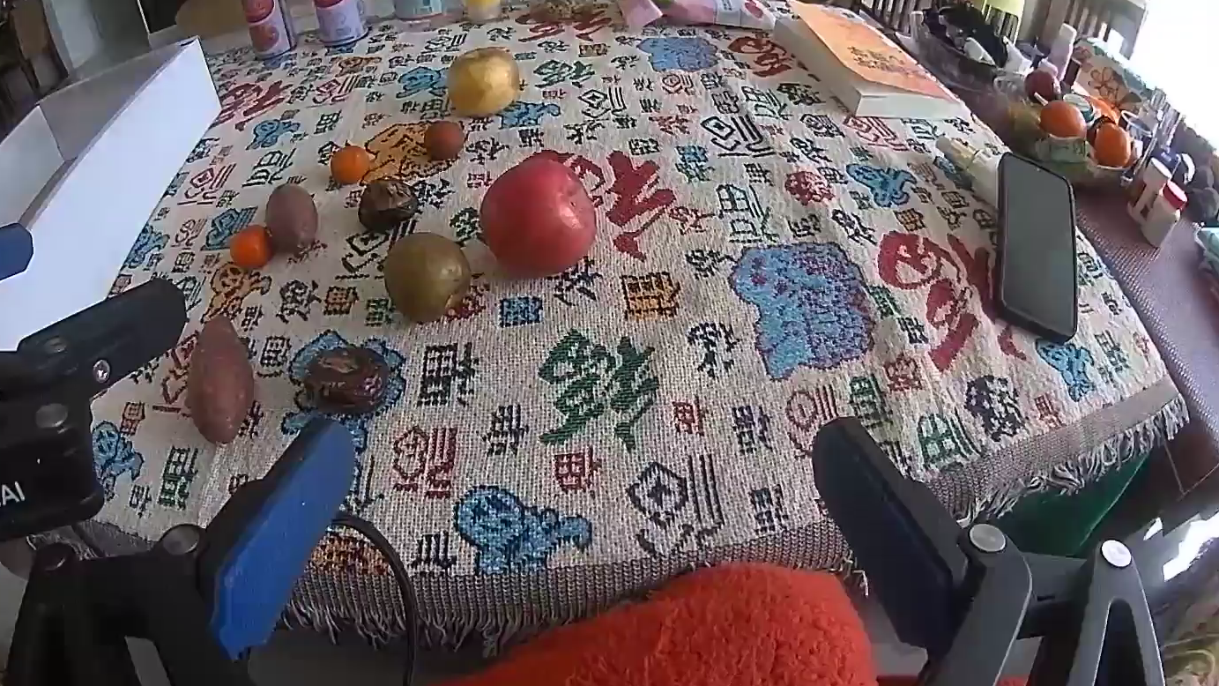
Q: In a list sorted by increasing x-coordinate, would an object exactly at the image centre come before or after the black phone? Answer in JSON.
A: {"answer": "before"}
Q: Ranking the objects by how close they appear to the image's bottom edge, closest first, does the dark wrinkled fruit at (344, 380) rank above the black phone? Answer in JSON.
A: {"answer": "yes"}
Q: If the photo were flipped upside down, which of the red apple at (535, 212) or the dark wrinkled fruit at (344, 380) would end up nearer the bottom edge? Answer in JSON.
A: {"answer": "the red apple"}
Q: With 12 o'clock as straight ahead, which is closer to the direction of the black phone for a viewer in front of the camera looking back at it: 9 o'clock or 3 o'clock? Answer in JSON.
A: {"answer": "9 o'clock"}
